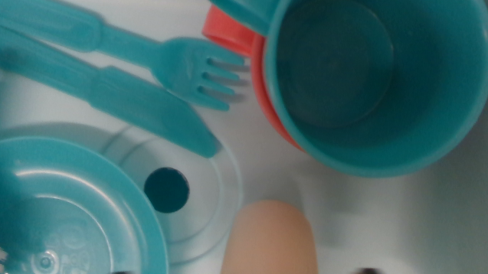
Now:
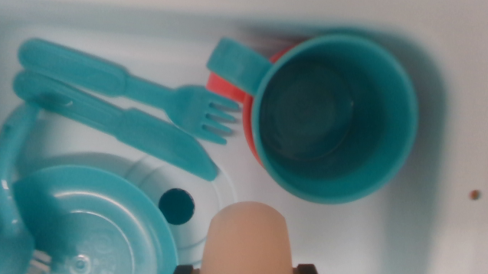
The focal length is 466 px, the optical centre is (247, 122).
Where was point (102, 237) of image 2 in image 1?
[72, 228]
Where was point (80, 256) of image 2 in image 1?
[45, 251]
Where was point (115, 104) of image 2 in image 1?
[88, 61]
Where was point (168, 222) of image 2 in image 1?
[156, 209]
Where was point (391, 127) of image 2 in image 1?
[453, 75]
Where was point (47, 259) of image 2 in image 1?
[3, 256]
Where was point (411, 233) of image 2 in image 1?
[473, 220]
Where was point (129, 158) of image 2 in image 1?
[106, 129]
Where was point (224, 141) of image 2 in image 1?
[225, 107]
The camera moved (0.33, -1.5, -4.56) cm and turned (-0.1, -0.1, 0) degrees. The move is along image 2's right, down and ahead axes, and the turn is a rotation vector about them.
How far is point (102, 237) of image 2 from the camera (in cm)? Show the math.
In image 1: (72, 228)
Lens distortion: small
With the camera's turn undone = (72, 228) rotated by (0.1, 0.1, 0) degrees = (73, 227)
Disparity in x = 73 − 102 = -29 px
Pixels from centre = 73 − 247 = -174 px
Depth = (focal length × move right − pixels from centre × move ahead) / disparity = (466 × 0.33 − (-174) × (-4.56)) / (-29) = (153.78 − 793.44) / (-29) = -639.66 / (-29) = 22.1 cm
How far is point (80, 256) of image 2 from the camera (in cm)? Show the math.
In image 1: (45, 251)
Lens distortion: small
With the camera's turn undone = (45, 251) rotated by (0.1, 0.1, 0) degrees = (46, 250)
Disparity in x = 46 − 80 = -34 px
Pixels from centre = 46 − 247 = -201 px
Depth = (focal length × move right − pixels from centre × move ahead) / disparity = (466 × 0.33 − (-201) × (-4.56)) / (-34) = (153.78 − 916.56) / (-34) = -762.78 / (-34) = 22.4 cm
